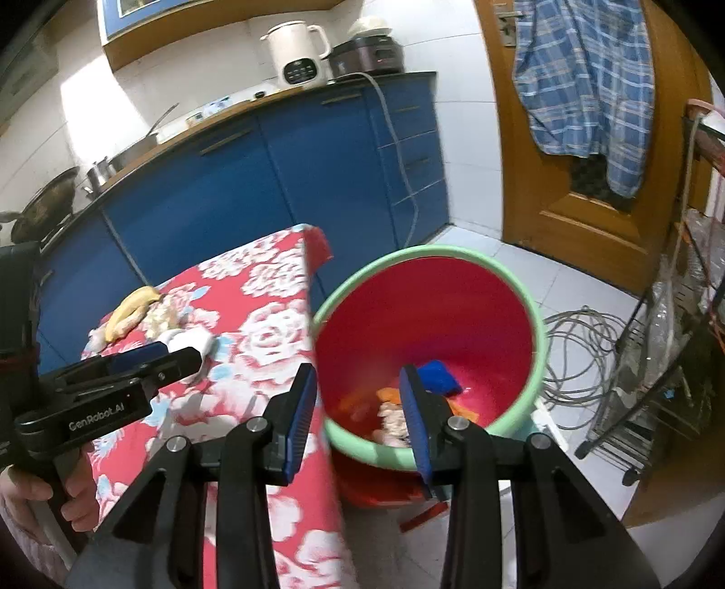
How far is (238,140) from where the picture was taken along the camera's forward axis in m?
0.590

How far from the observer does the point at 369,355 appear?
40.4 centimetres

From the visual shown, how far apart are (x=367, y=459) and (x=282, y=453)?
135mm

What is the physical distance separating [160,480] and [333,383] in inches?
11.47

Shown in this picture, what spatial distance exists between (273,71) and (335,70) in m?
0.307

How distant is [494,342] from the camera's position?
0.336 meters

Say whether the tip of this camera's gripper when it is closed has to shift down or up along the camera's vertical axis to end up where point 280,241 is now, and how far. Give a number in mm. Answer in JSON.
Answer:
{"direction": "up", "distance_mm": 132}

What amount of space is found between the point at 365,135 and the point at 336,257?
1.464ft

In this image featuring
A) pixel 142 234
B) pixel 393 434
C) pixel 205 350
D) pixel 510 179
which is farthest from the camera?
pixel 510 179

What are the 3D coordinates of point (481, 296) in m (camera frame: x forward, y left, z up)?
(0.315, -0.147, 0.004)

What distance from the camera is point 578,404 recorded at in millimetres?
568

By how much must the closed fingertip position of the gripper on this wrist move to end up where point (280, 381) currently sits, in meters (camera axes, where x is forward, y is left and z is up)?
(0.097, 0.070, -0.034)

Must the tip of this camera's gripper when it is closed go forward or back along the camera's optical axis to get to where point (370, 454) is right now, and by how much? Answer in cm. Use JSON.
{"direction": "forward", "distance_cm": 4.9}

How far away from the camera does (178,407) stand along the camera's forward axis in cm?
22.5

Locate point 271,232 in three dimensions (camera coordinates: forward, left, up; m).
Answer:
(0.774, 0.262, 0.200)

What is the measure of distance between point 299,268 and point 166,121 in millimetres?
1056

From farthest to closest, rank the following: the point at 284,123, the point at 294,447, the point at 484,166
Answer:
1. the point at 484,166
2. the point at 284,123
3. the point at 294,447

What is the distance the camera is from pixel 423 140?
100.3cm

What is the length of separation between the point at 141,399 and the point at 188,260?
66.2 centimetres

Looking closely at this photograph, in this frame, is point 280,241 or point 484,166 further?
point 484,166

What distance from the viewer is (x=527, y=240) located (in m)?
1.039

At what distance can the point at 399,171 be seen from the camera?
99.1 cm

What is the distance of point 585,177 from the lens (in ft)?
2.196

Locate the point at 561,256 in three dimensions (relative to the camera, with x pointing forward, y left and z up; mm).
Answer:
(939, -843, 183)

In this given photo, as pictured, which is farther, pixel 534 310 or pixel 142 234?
pixel 142 234

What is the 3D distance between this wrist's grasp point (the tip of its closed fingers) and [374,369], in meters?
0.302

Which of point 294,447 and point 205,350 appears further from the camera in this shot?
point 205,350
